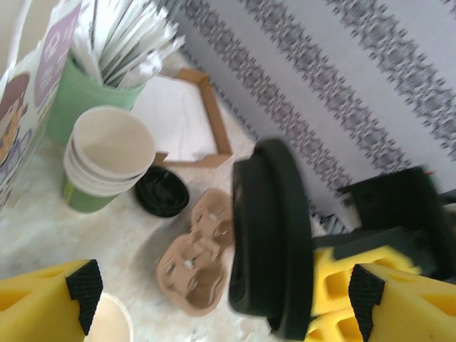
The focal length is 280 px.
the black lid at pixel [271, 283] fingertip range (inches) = 0.8
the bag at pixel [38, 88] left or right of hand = left
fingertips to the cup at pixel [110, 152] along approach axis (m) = 0.266
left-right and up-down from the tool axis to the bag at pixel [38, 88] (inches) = 6.4 to the left, 1.3 up
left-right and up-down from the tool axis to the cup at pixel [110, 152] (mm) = 149 to the left, 63 down
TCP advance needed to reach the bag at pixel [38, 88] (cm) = 17.8
